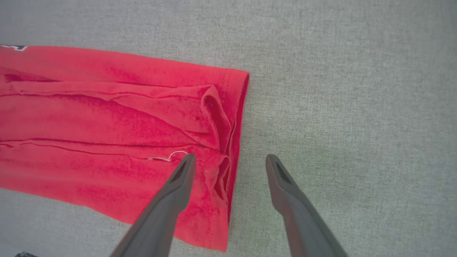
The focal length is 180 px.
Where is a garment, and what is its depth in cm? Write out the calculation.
Location: (107, 117)
Opposite edges: (103, 213), (127, 53)
Size in pixels = √((127 - 103)² + (213 - 53)²) = 162 px
Real size ≈ 13.8 cm
Distance = focal length · real size / size in pixels = 180 · 13.8 / 162 = 15.3 cm
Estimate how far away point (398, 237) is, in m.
0.128
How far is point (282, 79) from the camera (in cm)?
14.6
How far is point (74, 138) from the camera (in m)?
0.151
